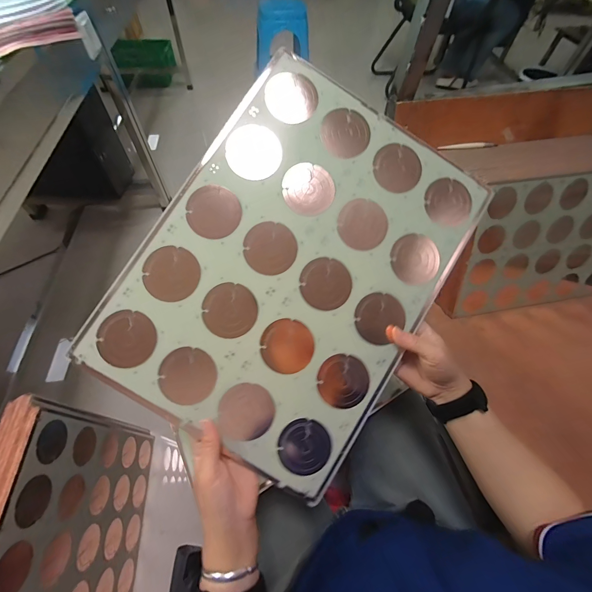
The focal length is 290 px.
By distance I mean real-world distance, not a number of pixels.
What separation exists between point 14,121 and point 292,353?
64.3 centimetres

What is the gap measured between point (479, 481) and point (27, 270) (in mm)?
1352

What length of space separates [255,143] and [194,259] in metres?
0.158

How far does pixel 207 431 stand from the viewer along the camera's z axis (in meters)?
0.333

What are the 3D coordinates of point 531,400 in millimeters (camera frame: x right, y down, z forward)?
(458, 202, 593)

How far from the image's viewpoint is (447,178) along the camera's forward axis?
372 mm

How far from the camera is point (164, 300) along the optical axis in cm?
33.6

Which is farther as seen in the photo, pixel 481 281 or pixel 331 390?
pixel 481 281

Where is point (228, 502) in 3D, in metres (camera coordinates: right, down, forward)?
(-0.072, 0.216, 0.320)

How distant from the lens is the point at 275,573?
42.9 cm

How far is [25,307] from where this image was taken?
997 mm

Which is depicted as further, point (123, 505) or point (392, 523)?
point (123, 505)

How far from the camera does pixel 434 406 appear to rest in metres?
0.391

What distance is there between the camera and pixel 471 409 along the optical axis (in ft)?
1.195

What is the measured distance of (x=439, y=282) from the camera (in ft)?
1.224

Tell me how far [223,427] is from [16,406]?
38.4cm

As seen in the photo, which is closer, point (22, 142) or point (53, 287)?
point (22, 142)

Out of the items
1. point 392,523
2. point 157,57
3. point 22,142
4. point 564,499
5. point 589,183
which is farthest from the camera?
point 157,57

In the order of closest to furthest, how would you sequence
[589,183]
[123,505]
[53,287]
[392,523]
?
[392,523], [589,183], [123,505], [53,287]

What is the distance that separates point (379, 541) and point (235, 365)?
274 millimetres

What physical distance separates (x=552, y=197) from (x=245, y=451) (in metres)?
0.760

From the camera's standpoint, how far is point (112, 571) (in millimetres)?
624

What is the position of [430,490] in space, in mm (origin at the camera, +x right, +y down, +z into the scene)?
(207, 298, 473)
